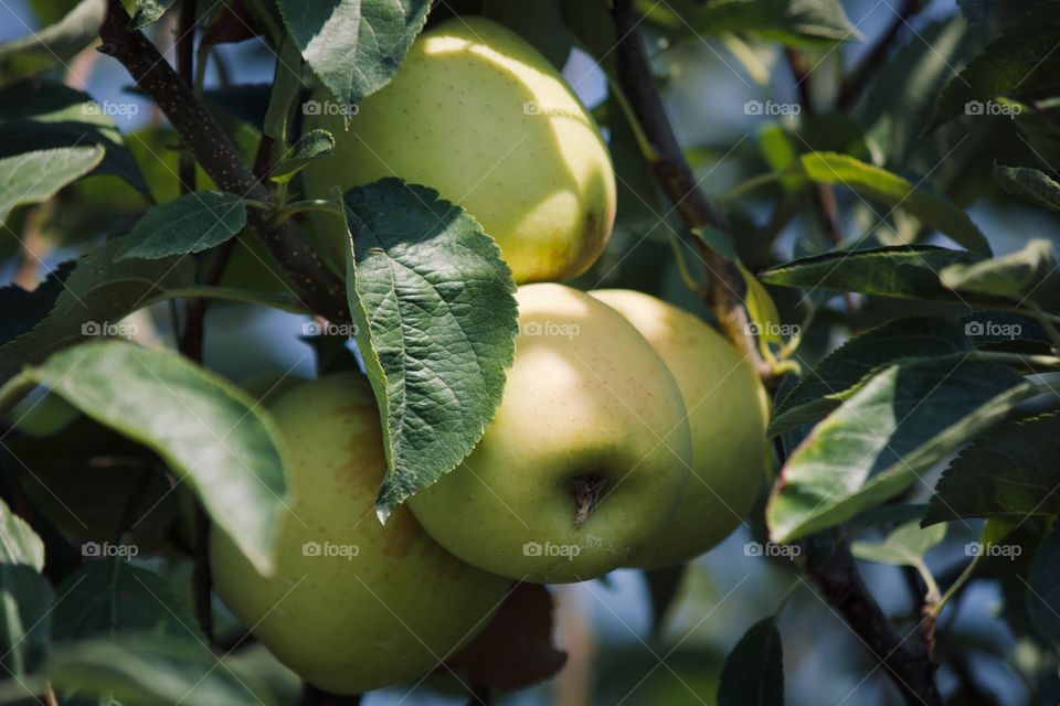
Let me know the depth of pixel (870, 275).
(A) 398 mm
(B) 172 mm
(C) 262 mm
(D) 606 mm
=> A
Let me know the depth of the yellow-green apple at (349, 558).
(A) 799 mm
(B) 432 mm
=> B
Let me know the depth of pixel (244, 450).
(A) 332 mm
(B) 151 mm
=> A
Let me know the depth of the green leaf at (428, 328).
(A) 605 mm
(B) 401 mm
(C) 266 mm
(D) 177 mm
=> B
Let me know the depth of pixel (46, 119).
(A) 476 mm
(B) 855 mm
=> A
